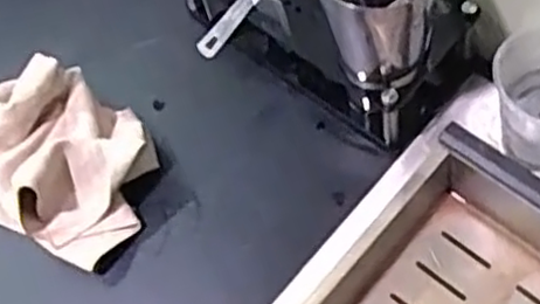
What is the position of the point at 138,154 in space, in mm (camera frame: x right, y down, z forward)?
(-102, 2, 632)

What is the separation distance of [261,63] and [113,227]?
19.1 centimetres

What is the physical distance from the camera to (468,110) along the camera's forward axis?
649 millimetres

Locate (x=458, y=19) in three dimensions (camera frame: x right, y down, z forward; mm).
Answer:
(150, -106, 623)

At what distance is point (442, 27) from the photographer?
2.055ft

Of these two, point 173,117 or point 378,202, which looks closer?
point 378,202

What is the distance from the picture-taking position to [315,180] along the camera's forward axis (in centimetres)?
63.7

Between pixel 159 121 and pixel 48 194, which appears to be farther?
pixel 159 121

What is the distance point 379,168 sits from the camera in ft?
2.091

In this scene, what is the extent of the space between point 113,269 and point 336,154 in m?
0.197

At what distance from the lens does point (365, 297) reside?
2.104 ft

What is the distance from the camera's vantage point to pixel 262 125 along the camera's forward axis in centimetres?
67.9

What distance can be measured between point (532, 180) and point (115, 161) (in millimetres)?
326

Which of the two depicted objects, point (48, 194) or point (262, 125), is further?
point (262, 125)

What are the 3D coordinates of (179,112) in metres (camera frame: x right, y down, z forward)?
(-0.078, -0.034, 0.699)

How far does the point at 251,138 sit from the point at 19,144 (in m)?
0.183

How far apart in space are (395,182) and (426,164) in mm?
29

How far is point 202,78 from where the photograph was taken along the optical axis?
2.308 feet

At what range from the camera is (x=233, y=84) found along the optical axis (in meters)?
0.697

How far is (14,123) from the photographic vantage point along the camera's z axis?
2.076ft

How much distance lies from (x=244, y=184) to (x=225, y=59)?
11.8 centimetres
